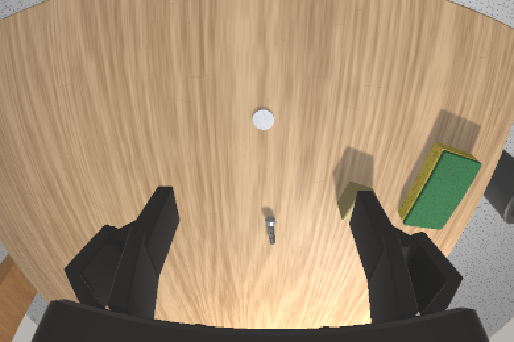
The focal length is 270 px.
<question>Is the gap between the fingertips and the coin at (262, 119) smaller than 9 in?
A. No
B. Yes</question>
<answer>B.</answer>
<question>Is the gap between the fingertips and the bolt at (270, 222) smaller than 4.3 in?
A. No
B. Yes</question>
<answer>A.</answer>
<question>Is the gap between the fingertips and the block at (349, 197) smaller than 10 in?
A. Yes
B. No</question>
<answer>A.</answer>
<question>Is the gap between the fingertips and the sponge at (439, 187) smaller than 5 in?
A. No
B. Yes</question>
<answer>A.</answer>
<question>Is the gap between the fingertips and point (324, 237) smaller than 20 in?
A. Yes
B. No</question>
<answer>A.</answer>
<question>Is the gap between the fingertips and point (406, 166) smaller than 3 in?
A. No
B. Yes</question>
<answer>A.</answer>
